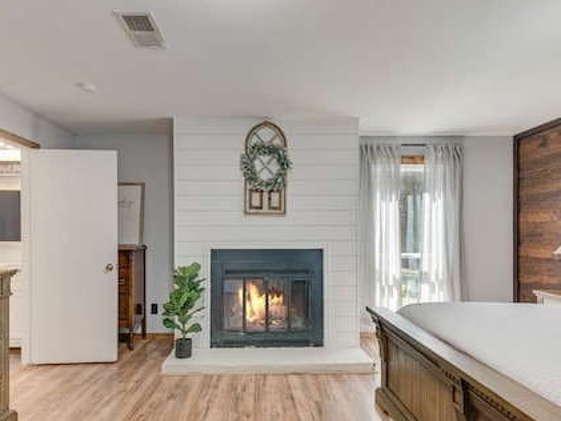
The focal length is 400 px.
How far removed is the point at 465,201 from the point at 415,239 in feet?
2.49

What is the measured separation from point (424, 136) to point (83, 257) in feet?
13.4

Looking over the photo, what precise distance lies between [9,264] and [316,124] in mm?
3579

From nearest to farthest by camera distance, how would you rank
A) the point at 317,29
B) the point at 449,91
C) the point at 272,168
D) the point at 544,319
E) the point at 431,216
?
1. the point at 544,319
2. the point at 317,29
3. the point at 449,91
4. the point at 272,168
5. the point at 431,216

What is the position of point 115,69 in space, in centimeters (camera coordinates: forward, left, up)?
(293, 120, 101)

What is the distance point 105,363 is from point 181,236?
143 centimetres

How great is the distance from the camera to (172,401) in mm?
2877

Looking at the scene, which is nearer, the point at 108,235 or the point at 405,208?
the point at 108,235

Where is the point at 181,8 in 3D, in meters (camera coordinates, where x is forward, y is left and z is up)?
(2.16, 0.52, 1.05)

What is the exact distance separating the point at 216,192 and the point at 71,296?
68.1 inches

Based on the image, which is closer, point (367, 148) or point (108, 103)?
point (108, 103)

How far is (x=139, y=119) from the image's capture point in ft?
13.8

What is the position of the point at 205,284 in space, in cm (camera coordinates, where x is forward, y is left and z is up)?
(403, 77, -76)

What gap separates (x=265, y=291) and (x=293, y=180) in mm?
1174

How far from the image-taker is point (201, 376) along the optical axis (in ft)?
11.2

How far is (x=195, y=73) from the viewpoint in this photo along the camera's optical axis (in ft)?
9.95

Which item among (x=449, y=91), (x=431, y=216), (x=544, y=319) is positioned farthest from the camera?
(x=431, y=216)

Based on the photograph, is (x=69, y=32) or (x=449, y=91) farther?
(x=449, y=91)

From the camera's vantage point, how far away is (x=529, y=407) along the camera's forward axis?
49.9 inches

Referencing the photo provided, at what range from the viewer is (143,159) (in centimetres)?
491

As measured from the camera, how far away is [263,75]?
3.08 meters

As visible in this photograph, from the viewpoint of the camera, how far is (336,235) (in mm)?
4175

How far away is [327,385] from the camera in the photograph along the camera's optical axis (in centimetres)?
326
